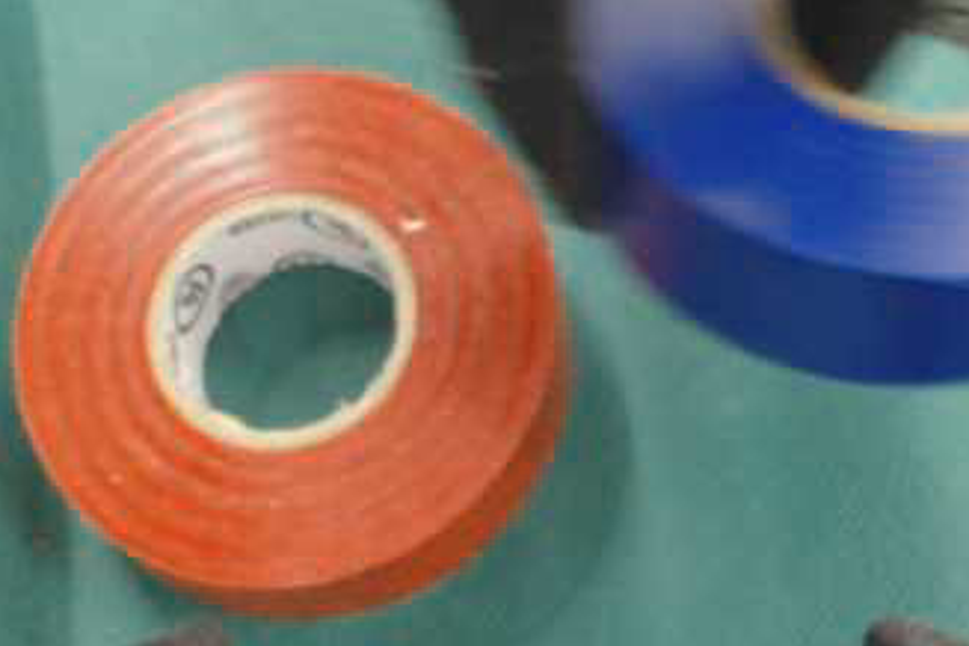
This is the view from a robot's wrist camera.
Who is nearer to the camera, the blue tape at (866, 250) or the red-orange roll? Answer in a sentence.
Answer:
Between the blue tape at (866, 250) and the red-orange roll, the lens is nearest to the blue tape.
